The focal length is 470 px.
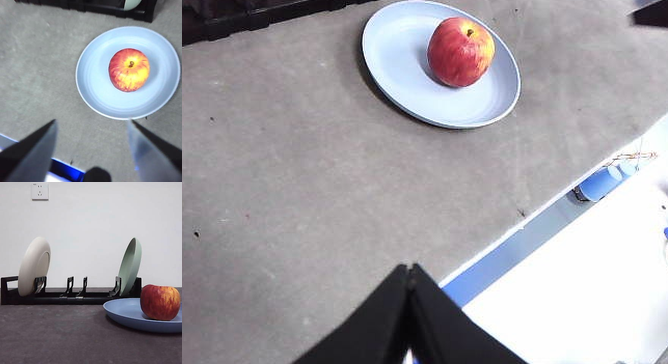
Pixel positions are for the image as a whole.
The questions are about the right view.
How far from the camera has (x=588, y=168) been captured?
56.7cm

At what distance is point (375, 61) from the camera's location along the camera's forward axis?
53.7 centimetres

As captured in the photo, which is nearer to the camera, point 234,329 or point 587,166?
point 234,329

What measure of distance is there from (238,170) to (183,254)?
0.294 ft

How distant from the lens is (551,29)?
0.687 meters

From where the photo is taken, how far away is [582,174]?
55.8 centimetres

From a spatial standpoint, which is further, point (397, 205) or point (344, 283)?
point (397, 205)

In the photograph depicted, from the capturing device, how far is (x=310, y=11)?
0.551m

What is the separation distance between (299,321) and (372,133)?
8.20 inches

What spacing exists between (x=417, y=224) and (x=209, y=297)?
19.3 cm

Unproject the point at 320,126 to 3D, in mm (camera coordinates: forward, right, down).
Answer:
(481, -107, -58)

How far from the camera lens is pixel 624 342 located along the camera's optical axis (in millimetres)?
458

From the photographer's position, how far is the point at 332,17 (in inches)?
22.23

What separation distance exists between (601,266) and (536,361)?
0.436ft

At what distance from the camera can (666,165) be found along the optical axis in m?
0.608

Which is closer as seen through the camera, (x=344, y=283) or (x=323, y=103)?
(x=344, y=283)

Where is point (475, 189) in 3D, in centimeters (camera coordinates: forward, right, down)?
(50.2, 5.3, 0.8)

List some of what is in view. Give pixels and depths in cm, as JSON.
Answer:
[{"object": "blue plate", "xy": [395, 50], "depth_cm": 56.3}]
